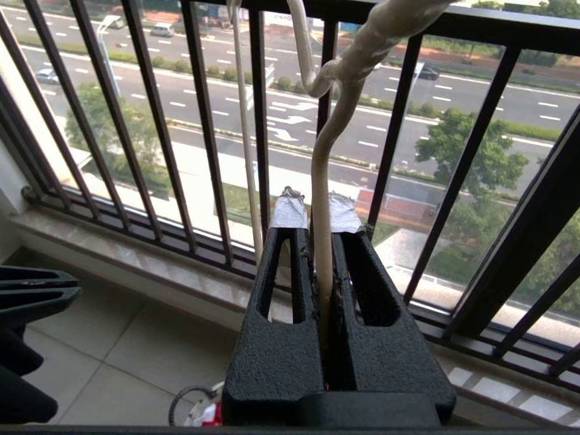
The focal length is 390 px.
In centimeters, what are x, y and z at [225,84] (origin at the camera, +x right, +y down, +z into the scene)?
(-13.3, -27.8, 81.3)

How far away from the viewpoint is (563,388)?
2.984ft

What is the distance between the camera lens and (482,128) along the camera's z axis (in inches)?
25.31

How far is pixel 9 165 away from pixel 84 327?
0.62 m

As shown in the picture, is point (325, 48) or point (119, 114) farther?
point (119, 114)

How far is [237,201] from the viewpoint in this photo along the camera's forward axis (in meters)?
1.06

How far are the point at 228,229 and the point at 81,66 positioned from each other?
1.830 ft

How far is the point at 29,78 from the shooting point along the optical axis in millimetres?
1027

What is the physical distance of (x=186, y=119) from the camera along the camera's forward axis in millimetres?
928

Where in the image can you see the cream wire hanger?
[322, 180]

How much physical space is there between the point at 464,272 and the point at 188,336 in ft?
3.05

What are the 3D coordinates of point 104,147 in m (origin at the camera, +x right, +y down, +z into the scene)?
(-0.541, -0.205, 1.133)

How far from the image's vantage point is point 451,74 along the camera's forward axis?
2.027ft

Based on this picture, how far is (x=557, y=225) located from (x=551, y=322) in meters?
0.31

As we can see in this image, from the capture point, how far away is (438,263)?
0.91m

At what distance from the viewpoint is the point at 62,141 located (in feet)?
3.78

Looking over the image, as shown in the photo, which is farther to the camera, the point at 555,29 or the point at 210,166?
the point at 210,166

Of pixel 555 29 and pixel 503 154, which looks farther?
pixel 503 154
